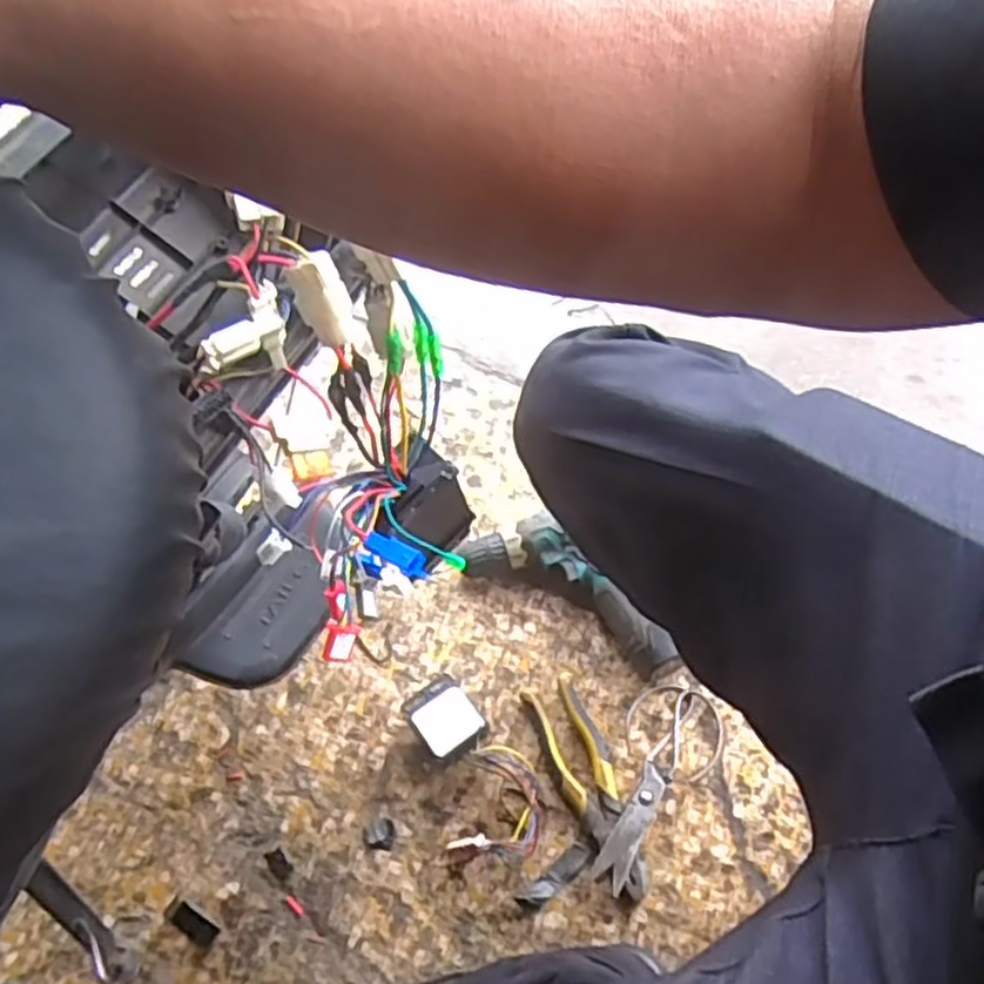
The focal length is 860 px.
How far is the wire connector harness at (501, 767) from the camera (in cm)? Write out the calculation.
Edges: (500, 744), (501, 856)
True size parallel to the image plane ≈ 9.6 cm
Size in pixels = √((501 − 500)² + (856 − 744)²) = 112 px
Depth = focal length × true size / size in pixels = 860 × 9.6 / 112 = 73.7 cm
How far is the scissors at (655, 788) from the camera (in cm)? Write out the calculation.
Edges: (707, 696), (588, 874)
True size parallel to the image plane ≈ 18.9 cm
Size in pixels = √((707 − 588)² + (874 − 696)²) = 214 px
Depth = focal length × true size / size in pixels = 860 × 18.9 / 214 = 76.0 cm
